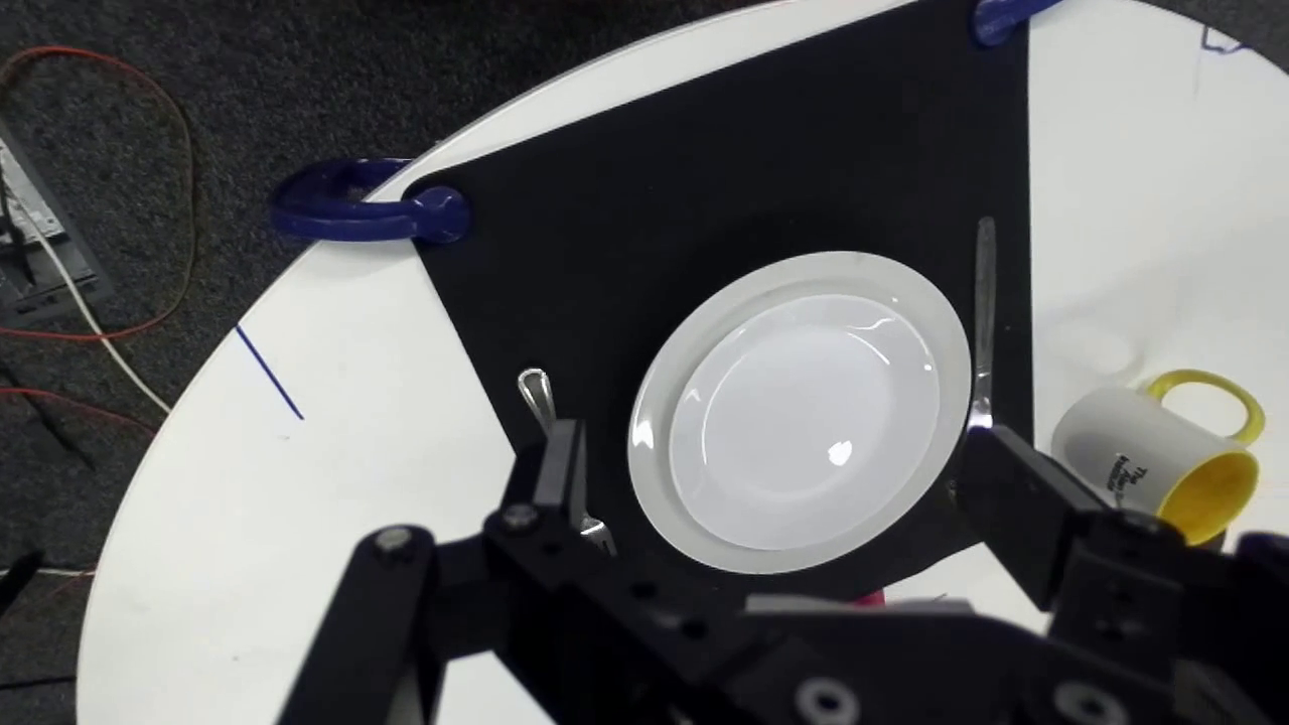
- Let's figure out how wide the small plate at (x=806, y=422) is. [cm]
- about 23.7 centimetres
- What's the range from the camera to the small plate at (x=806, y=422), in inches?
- about 18.5 inches
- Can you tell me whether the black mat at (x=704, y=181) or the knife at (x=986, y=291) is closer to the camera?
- the black mat
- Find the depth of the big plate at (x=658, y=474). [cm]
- about 44.8 centimetres
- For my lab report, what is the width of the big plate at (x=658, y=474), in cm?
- about 23.8 centimetres
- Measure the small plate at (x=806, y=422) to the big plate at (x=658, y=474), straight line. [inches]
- about 4.3 inches
